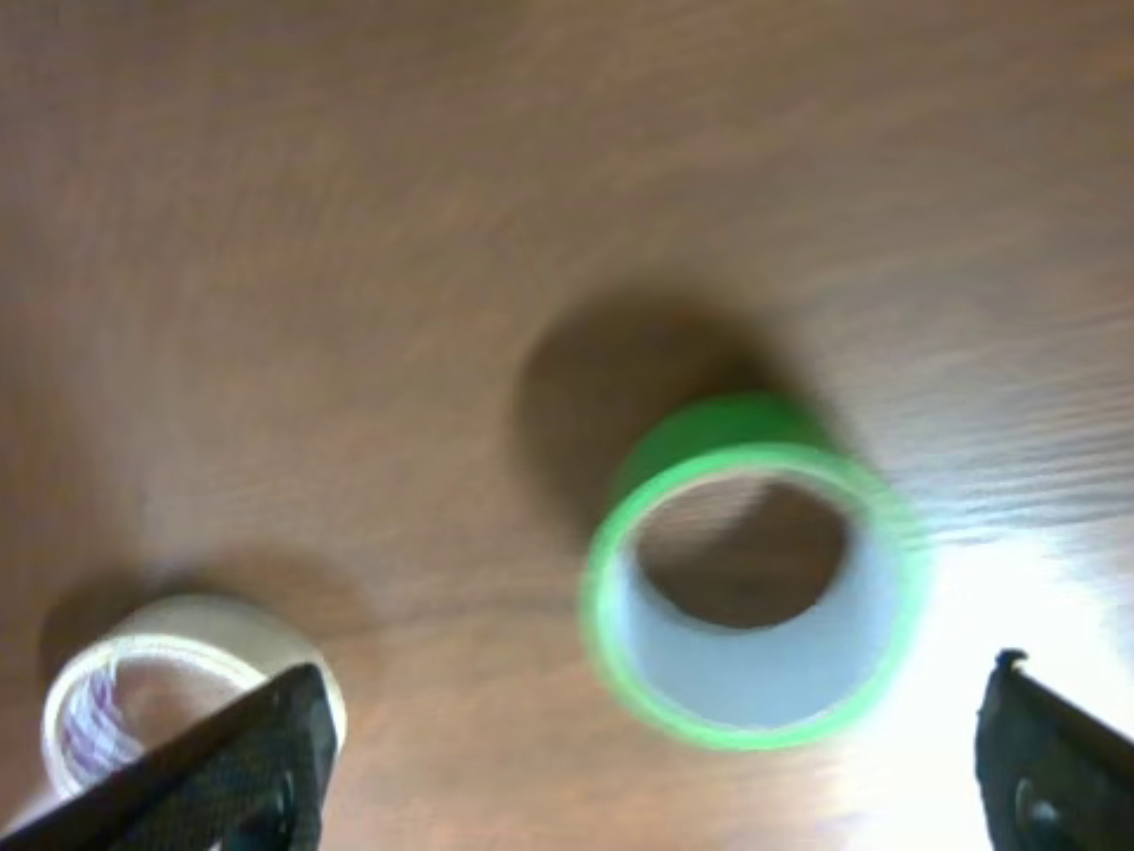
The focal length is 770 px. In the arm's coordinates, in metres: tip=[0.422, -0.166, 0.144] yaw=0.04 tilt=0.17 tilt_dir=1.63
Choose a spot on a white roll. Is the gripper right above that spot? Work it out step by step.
White roll: pixel (145, 686)
Where the gripper would land: (661, 411)
Error right in the picture ~ -0.186 m
Error up in the picture ~ -0.106 m
Picture right, in the arm's axes = (cos(yaw), sin(yaw)) = (cos(0.04), sin(0.04)) = (0.999, 0.040)
Picture up, in the arm's axes = (-sin(yaw), cos(yaw)) = (-0.040, 0.999)
Move = error right * picture right + error up * picture up = -0.186 * (0.999, 0.040) + (-0.106) * (-0.040, 0.999) = (-0.182, -0.113) m
New position = tip + move = (0.422, -0.166) + (-0.182, -0.113) = (0.240, -0.279) m
Length of the move = sqrt((-0.182)**2 + (-0.113)**2) = 0.214 m
Lined up (within 0.02 m)? 0.214 >= 0.02, so no
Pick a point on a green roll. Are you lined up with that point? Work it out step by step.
Green roll: pixel (752, 589)
Where the gripper would land: (661, 411)
Error right in the picture ~ 0.031 m
Error up in the picture ~ -0.063 m
Picture right, in the arm's axes = (cos(yaw), sin(yaw)) = (cos(0.04), sin(0.04)) = (0.999, 0.040)
Picture up, in the arm's axes = (-sin(yaw), cos(yaw)) = (-0.040, 0.999)
Move = error right * picture right + error up * picture up = 0.031 * (0.999, 0.040) + (-0.063) * (-0.040, 0.999) = (0.033, -0.062) m
New position = tip + move = (0.422, -0.166) + (0.033, -0.062) = (0.455, -0.228) m
Length of the move = sqrt(0.033**2 + (-0.062)**2) = 0.070 m
Lined up (within 0.02 m)? 0.070 >= 0.02, so no
